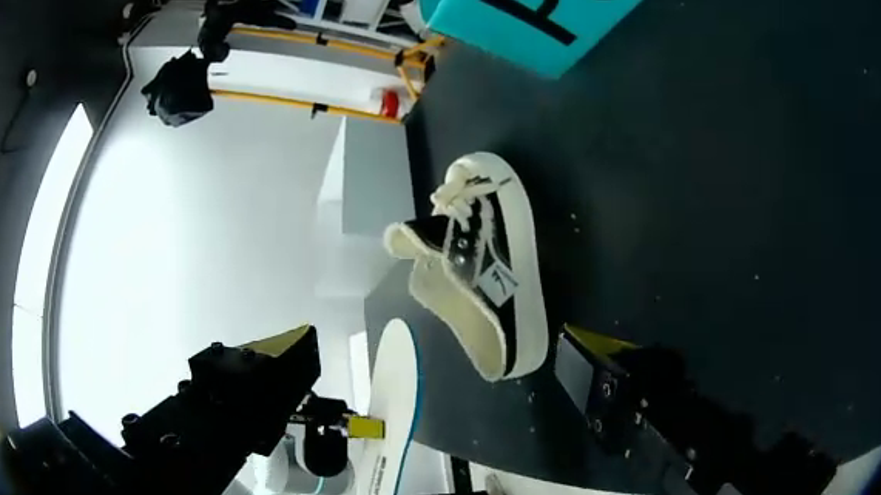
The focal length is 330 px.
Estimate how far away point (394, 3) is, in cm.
220.5
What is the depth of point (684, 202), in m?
0.19
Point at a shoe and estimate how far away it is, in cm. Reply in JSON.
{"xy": [474, 252], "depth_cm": 30.2}
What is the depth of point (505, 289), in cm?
29.5
